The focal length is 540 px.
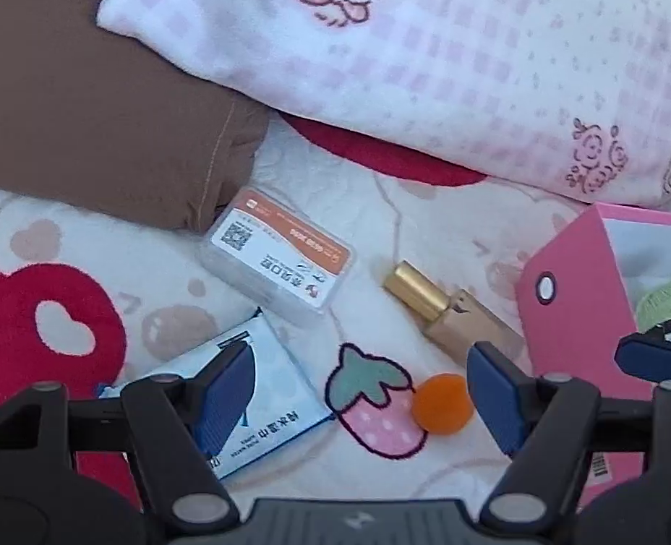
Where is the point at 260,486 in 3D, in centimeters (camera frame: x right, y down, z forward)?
(-4.5, 12.7, 30.2)

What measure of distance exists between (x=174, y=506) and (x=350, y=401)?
0.288m

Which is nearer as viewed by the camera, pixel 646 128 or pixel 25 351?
pixel 25 351

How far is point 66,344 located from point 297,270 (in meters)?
0.154

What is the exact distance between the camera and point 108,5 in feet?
0.881

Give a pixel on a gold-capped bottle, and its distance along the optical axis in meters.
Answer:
[451, 319], 0.372 meters

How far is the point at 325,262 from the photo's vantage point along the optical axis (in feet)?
1.147

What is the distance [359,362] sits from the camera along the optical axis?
36.1 cm

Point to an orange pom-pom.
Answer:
[442, 403]

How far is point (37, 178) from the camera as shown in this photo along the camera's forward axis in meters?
0.312

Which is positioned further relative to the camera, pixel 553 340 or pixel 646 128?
pixel 646 128

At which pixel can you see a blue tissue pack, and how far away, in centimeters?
[271,395], 31.8 centimeters

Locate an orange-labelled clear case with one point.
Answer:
[277, 254]

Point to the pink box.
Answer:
(575, 329)

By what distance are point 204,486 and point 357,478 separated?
274 millimetres

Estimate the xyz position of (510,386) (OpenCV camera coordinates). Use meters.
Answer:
(0.037, 0.025, 0.110)

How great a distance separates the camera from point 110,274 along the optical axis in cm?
32.8

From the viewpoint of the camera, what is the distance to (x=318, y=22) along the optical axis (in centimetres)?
29.5

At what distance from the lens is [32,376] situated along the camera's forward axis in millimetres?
282

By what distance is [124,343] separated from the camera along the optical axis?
0.314m

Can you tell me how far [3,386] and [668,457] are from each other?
323 millimetres

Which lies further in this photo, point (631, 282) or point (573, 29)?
point (631, 282)
